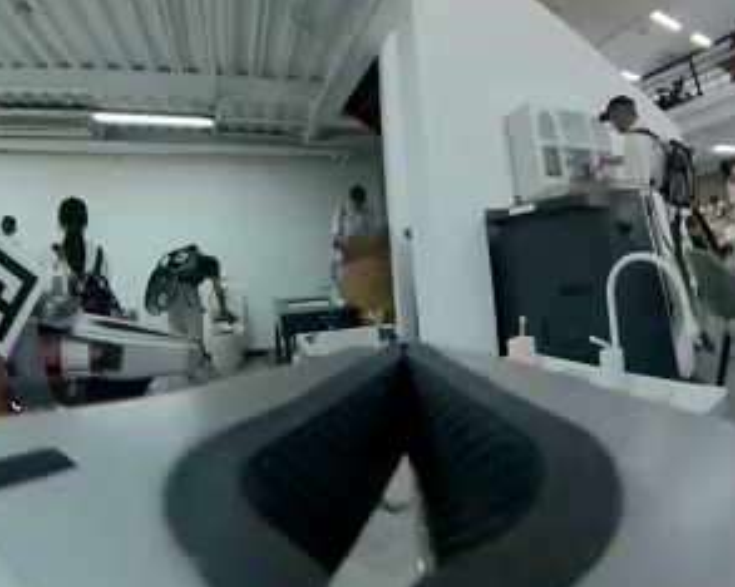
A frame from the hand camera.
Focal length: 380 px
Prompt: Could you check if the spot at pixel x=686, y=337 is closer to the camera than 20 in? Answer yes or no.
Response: no

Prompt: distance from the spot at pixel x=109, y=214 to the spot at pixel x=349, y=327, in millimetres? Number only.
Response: 3454

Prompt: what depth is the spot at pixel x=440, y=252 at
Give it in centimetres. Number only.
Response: 141.2

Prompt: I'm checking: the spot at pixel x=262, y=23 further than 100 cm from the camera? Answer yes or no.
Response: yes

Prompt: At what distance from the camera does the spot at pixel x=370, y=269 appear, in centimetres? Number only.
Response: 244.7

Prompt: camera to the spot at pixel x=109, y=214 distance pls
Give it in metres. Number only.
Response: 4.065

